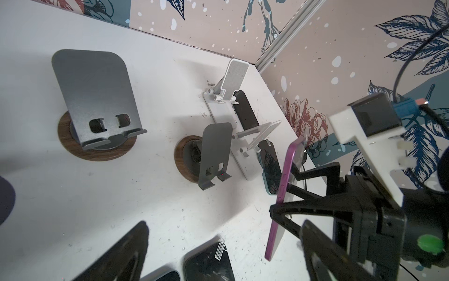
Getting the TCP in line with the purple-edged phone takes 7.6 cm right and 0.2 cm up.
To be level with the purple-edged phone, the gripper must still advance 7.8 cm.
